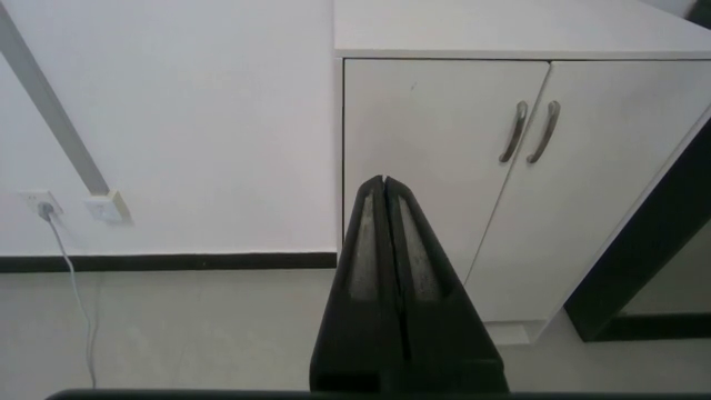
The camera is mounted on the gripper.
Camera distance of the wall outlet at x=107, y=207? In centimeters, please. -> 83
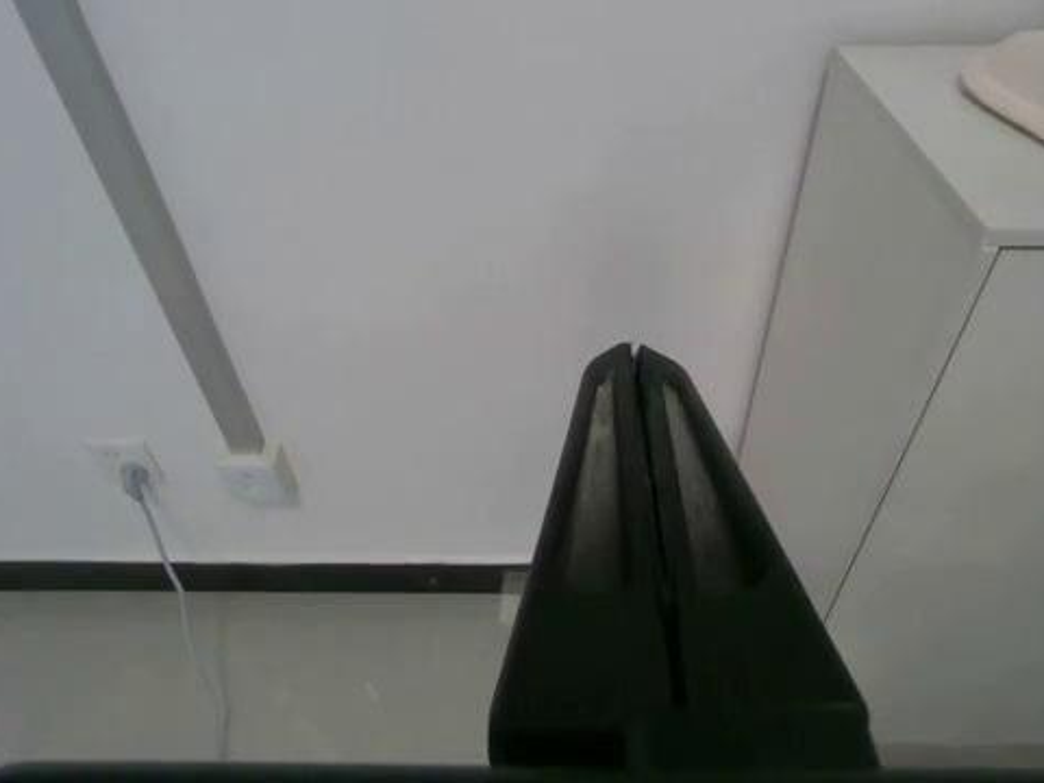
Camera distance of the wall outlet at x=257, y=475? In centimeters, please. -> 78
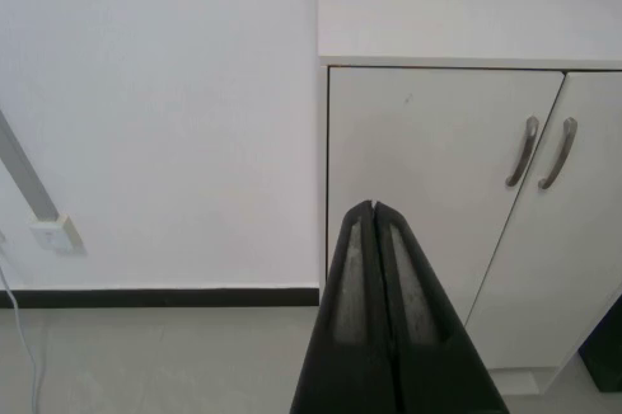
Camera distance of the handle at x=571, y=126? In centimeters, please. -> 43
